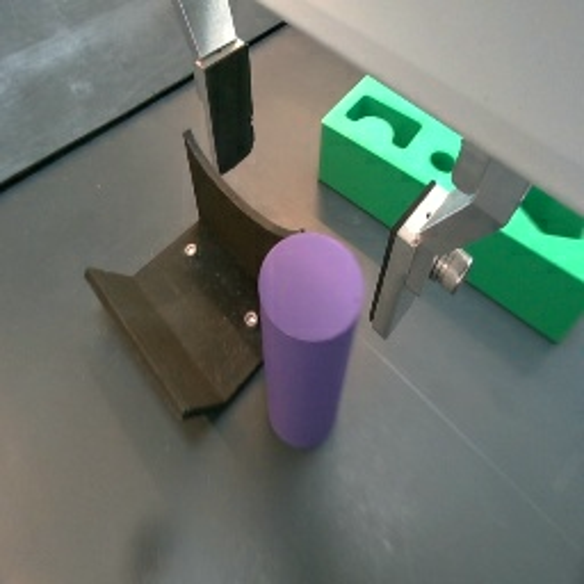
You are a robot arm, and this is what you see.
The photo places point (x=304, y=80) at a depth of 44.5 cm.
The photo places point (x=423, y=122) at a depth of 31.7 cm.
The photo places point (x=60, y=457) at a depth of 23.0 cm.
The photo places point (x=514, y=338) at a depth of 27.1 cm.
